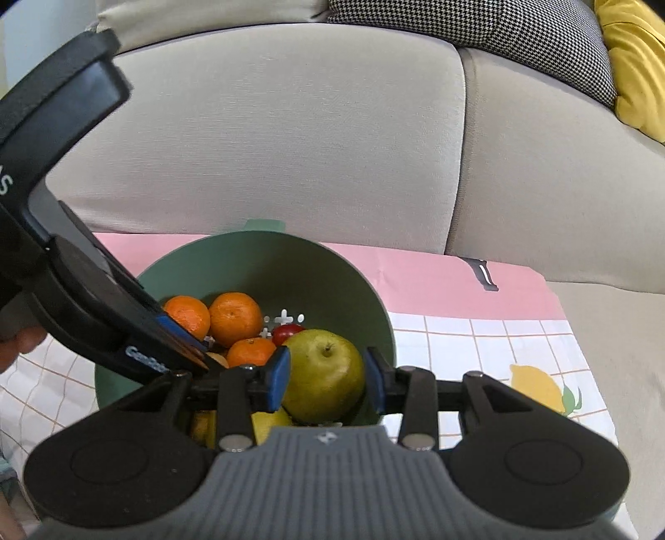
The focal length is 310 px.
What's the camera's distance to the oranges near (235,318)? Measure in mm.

241 mm.

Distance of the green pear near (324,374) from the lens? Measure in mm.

184 mm.

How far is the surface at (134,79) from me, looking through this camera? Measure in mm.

315 mm.

